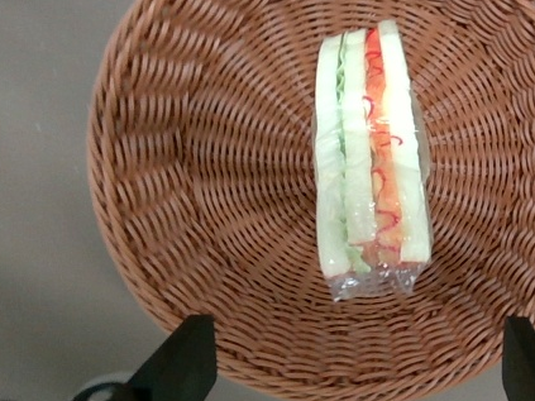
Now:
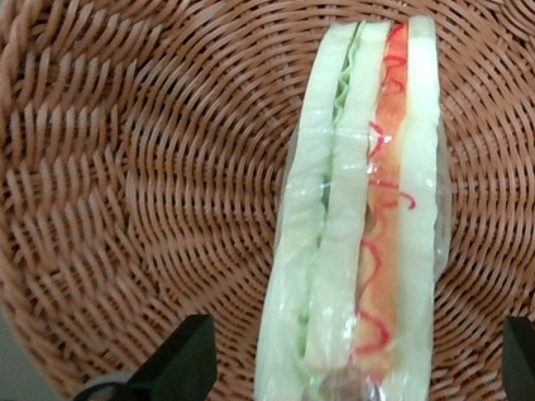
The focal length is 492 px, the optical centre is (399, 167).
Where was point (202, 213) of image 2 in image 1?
[254, 196]
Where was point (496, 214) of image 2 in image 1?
[470, 155]
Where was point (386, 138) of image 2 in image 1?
[375, 104]
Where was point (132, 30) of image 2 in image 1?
[183, 71]
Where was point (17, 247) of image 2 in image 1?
[131, 238]
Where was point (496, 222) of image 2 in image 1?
[472, 161]
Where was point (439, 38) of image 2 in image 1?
[402, 34]
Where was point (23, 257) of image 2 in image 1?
[136, 244]
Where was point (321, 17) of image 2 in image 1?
[315, 35]
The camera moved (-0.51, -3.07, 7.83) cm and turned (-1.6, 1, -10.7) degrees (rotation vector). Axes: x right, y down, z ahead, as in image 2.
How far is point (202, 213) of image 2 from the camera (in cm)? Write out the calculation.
Same point in image 1: (254, 196)
Lens distortion: small
Corrected for the turn = (254, 196) rotated by (1.6, -1, 10.7) degrees = (243, 154)
Parallax in y = 154 - 213 = -59 px
Pixels from centre = 154 - 167 = -13 px
Depth = (focal length * move down - pixels from centre * move ahead) / parallax = (492 * (-3.07) - (-13) * 7.83) / (-59) = (-1510.44 - (-101.79)) / (-59) = -1408.65 / (-59) = 23.9 cm
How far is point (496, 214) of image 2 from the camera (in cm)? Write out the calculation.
Same point in image 1: (470, 155)
Lens distortion: small
Corrected for the turn = (470, 155) rotated by (1.6, -1, 10.7) degrees = (464, 154)
Parallax in y = 154 - 214 = -60 px
Pixels from centre = 154 - 167 = -13 px
Depth = (focal length * move down - pixels from centre * move ahead) / parallax = (492 * (-3.07) - (-13) * 7.83) / (-60) = (-1510.44 - (-101.79)) / (-60) = -1408.65 / (-60) = 23.5 cm
